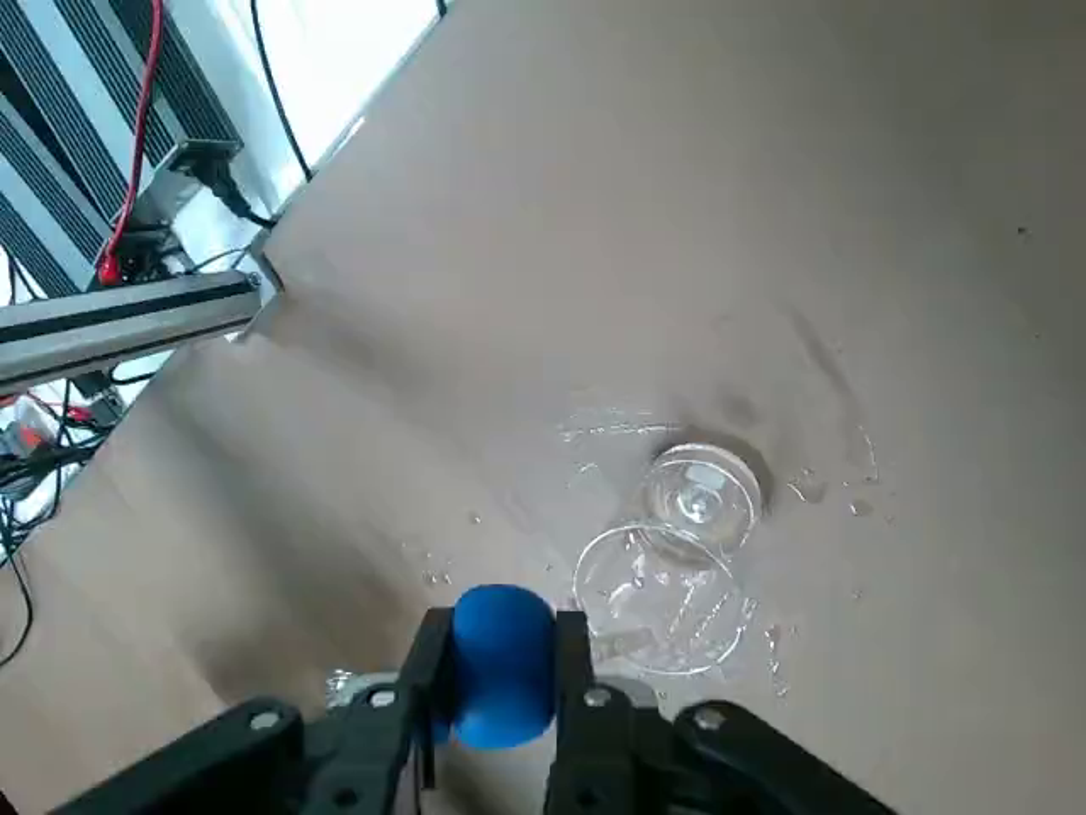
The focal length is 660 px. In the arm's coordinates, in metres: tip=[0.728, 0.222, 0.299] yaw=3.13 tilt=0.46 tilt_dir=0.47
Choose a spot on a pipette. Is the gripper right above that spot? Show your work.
Pipette: at (504, 668)
Spot straight below the gripper: (720, 358)
Gap right in the image: about 0.010 m (measured in the arm's xy plane; from this camera angle, the point appears left of the landing spot)
Gap up in the image: about 0.011 m (measured in the arm's xy plane; from this camera angle, the point appears below the landing spot)
Image right, in the arm's axes = (cos(yaw), sin(yaw)) = (cos(3.13), sin(3.13)) = (-1.000, 0.012)
Image up, in the arm's axes = (-sin(yaw), cos(yaw)) = (-0.012, -1.000)
Move = gap right * image right + gap up * image up = 0.010 * (-1.000, 0.012) + 0.011 * (-0.012, -1.000) = (-0.010, -0.011) m
Target = tip + move = (0.728, 0.222) + (-0.010, -0.011) = (0.718, 0.211) m
Length of the move = sqrt((-0.010)^2 + (-0.011)^2) = 0.015 m
Lined up (within 0.02 m)? 0.015 < 0.02, so yes
